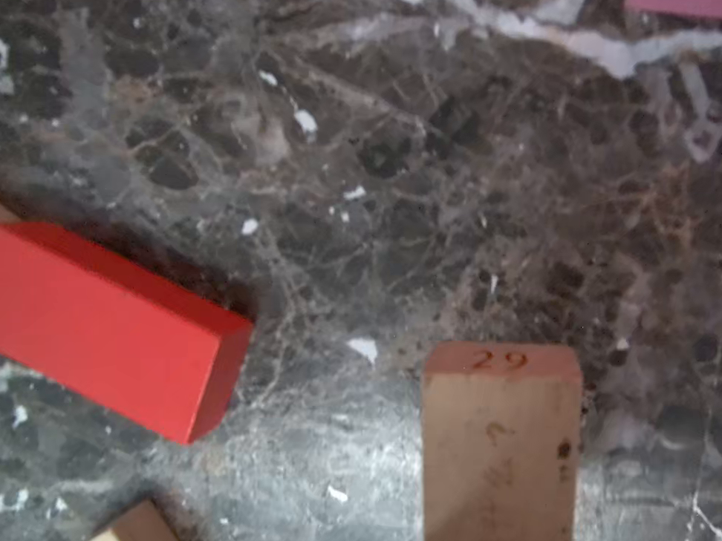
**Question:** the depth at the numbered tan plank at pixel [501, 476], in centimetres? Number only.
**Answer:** 7.4

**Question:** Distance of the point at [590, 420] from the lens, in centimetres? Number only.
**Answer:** 11.6

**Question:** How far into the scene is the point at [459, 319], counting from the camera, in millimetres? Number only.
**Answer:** 124

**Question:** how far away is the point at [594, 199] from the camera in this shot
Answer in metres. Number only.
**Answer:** 0.109

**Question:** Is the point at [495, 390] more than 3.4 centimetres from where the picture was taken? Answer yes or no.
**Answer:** yes

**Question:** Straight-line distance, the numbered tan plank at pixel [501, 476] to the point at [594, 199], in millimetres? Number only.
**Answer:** 67

